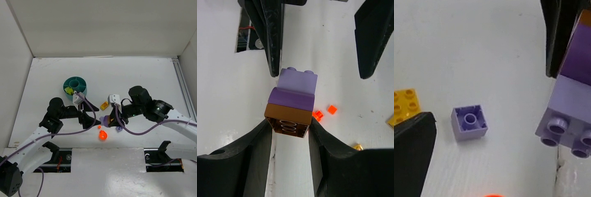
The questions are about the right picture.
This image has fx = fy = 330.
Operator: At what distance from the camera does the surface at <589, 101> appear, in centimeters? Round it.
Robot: About 15 cm.
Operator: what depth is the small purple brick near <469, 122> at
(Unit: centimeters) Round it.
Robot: About 39 cm.
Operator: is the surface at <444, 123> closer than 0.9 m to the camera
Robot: Yes.
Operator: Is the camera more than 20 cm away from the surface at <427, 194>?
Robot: Yes.
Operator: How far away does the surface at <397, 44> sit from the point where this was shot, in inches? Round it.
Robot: About 17 in.
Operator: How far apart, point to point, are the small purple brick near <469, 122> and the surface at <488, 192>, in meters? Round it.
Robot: About 0.08 m.
